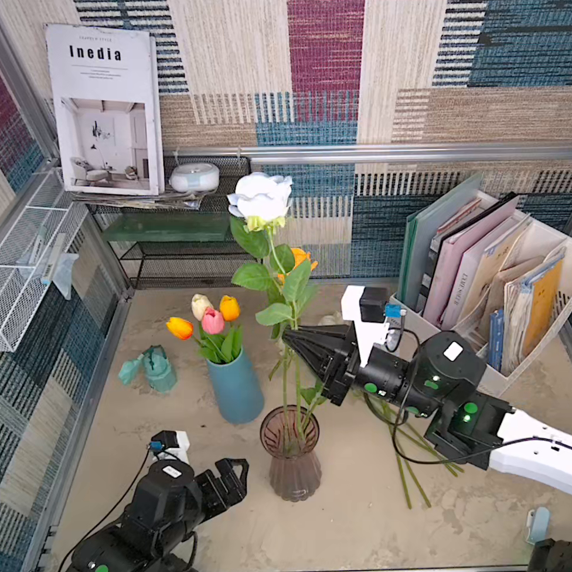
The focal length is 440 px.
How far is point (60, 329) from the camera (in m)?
0.976
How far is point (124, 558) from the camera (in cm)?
50.8
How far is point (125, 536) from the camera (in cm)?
54.4
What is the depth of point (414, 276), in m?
1.005
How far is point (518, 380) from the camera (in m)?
1.031
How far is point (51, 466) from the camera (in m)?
0.927
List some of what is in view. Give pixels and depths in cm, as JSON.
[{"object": "orange red tulip", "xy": [183, 329], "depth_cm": 74.3}, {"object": "blue cylindrical vase", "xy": [234, 378], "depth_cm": 81.3}, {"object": "pink book", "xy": [444, 279], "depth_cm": 93.4}, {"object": "teal small watering can", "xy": [153, 367], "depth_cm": 95.5}, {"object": "green folder", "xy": [411, 277], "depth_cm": 101.0}]
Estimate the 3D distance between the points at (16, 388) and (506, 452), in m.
0.847
